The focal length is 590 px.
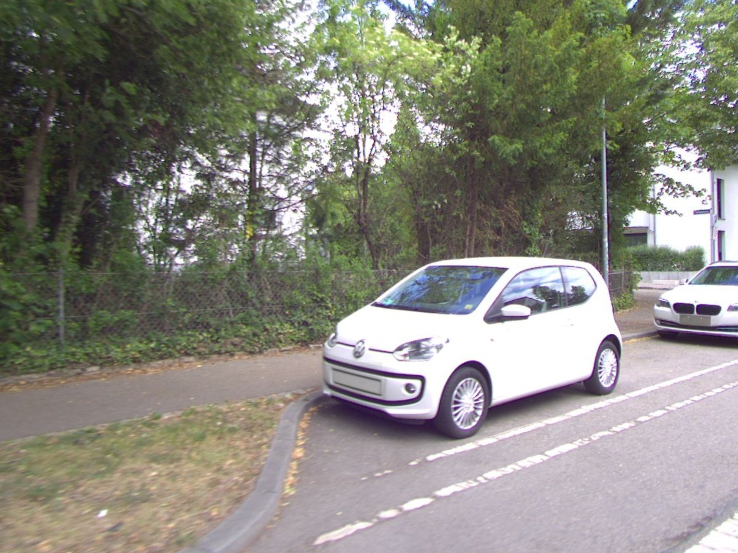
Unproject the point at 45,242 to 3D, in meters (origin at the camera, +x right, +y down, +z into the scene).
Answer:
(-3.60, -0.36, 6.48)

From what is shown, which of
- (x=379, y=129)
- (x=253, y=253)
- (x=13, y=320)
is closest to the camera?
(x=13, y=320)

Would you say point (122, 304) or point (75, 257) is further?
point (122, 304)

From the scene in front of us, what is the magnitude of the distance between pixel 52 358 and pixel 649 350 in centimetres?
842

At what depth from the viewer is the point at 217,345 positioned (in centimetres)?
763

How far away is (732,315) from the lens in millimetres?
9917

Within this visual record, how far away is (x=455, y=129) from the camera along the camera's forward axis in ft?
32.2

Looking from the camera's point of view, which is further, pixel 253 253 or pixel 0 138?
pixel 253 253

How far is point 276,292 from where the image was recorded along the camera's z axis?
8.62 metres

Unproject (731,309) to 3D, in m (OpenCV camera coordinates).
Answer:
(6.11, 0.53, 9.92)

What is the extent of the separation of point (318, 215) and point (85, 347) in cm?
381

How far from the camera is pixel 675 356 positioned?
28.8 ft

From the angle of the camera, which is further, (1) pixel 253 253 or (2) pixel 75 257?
(1) pixel 253 253

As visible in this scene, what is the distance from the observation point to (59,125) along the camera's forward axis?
739cm

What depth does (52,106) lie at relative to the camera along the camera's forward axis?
7.58 meters

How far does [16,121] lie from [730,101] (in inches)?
622

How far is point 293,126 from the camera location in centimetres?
878

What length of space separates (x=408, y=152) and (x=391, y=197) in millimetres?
899

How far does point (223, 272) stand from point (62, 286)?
1.90 meters

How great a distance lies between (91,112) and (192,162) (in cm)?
359

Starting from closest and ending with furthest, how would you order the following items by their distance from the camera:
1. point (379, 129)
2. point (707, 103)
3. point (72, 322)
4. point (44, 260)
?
point (72, 322) < point (44, 260) < point (379, 129) < point (707, 103)

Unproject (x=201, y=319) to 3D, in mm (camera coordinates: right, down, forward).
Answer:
(-2176, 534, 7641)

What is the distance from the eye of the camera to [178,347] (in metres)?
7.36
